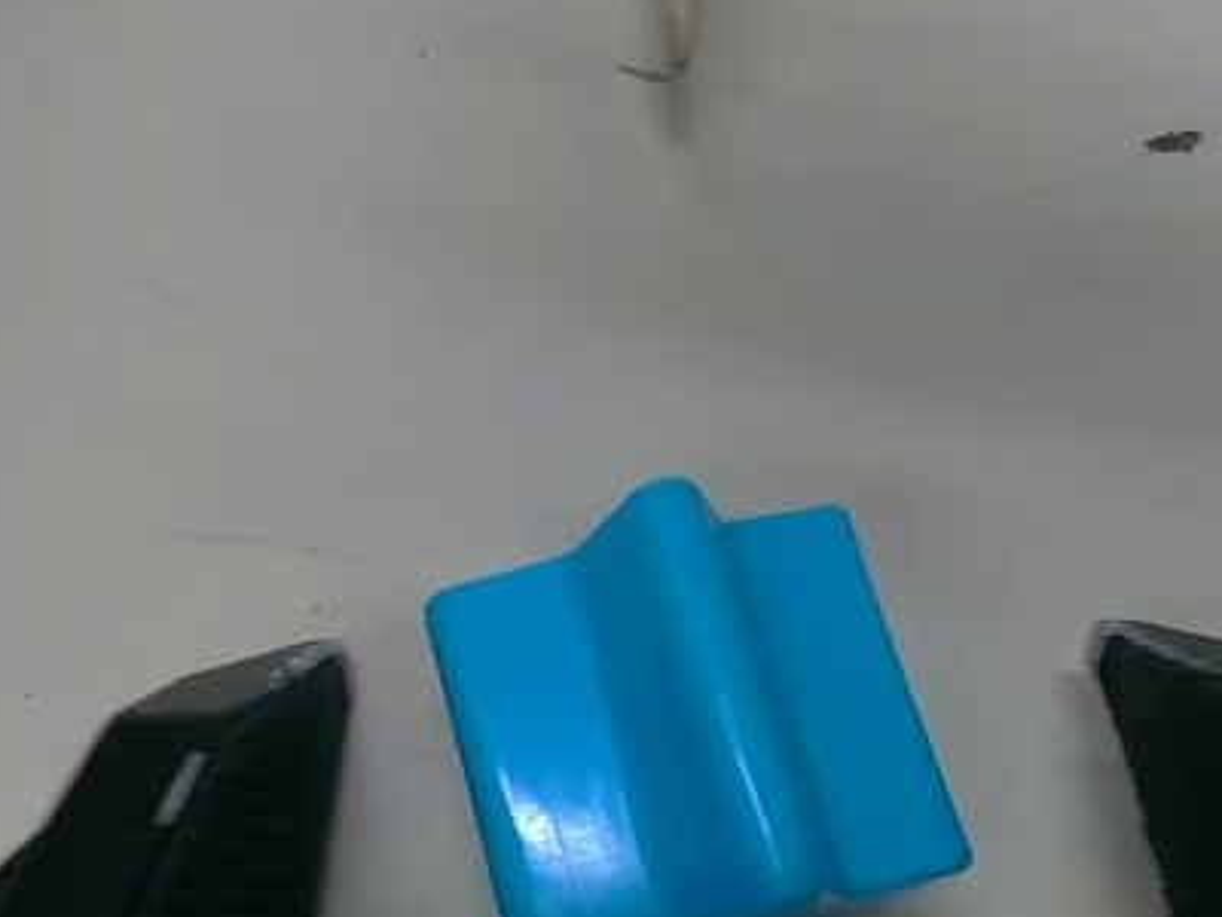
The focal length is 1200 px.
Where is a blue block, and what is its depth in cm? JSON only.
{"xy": [688, 732], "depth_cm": 8.1}
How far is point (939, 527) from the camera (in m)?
0.11
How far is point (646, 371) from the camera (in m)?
0.12
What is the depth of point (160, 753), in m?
0.07
